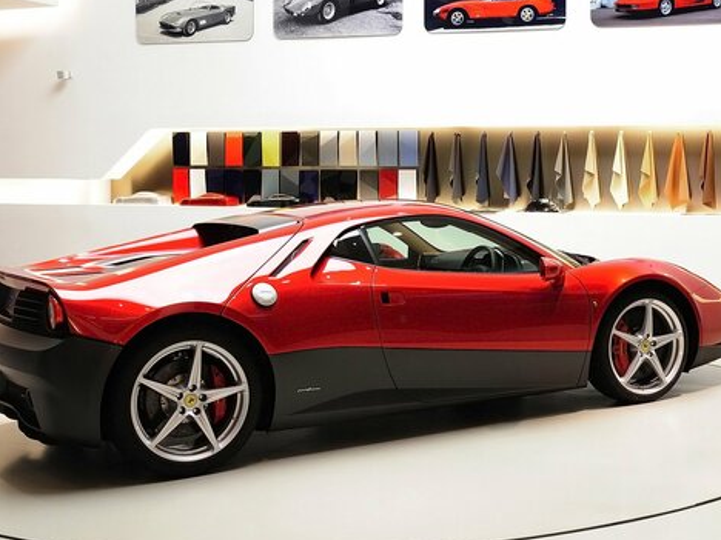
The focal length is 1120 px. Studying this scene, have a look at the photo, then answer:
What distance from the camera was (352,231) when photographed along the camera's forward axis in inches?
206

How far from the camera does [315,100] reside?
32.9 ft

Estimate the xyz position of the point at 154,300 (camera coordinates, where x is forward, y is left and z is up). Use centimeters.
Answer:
(458, 84, -13)

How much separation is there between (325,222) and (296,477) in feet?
4.02

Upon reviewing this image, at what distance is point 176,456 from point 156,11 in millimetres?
6707

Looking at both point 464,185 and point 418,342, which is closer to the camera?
point 418,342

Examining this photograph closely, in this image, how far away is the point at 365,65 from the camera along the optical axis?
989 cm

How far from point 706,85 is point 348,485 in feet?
19.6

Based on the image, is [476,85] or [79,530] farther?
[476,85]

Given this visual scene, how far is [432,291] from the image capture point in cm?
522

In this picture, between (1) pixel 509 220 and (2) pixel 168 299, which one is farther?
(1) pixel 509 220

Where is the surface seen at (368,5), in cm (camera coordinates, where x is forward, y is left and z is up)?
(987, -7, 234)

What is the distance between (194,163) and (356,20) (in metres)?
2.12

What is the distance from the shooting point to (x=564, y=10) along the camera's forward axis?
31.0 ft

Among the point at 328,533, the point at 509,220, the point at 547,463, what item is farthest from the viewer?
the point at 509,220

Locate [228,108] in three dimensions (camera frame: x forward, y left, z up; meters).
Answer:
(10.30, 1.21, 1.49)

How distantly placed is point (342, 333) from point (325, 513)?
40.5 inches

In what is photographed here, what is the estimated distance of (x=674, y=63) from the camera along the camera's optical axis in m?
9.23

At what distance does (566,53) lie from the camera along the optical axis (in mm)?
9455

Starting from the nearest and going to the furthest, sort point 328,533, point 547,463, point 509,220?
point 328,533
point 547,463
point 509,220

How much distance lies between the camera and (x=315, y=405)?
194 inches

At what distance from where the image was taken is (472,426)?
18.0ft

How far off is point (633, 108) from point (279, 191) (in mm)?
3295
